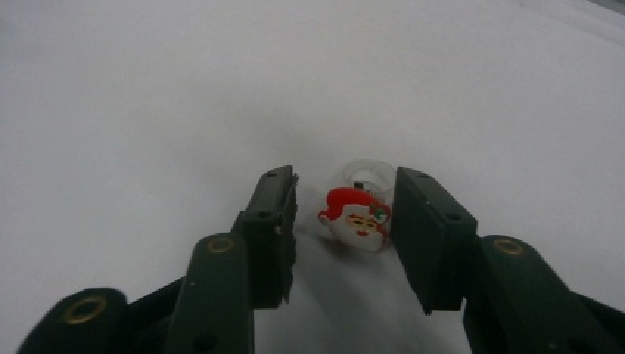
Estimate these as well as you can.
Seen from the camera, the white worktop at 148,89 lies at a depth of 142 mm.
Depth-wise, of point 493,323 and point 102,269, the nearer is point 493,323.
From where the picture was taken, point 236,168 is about 126 mm away.
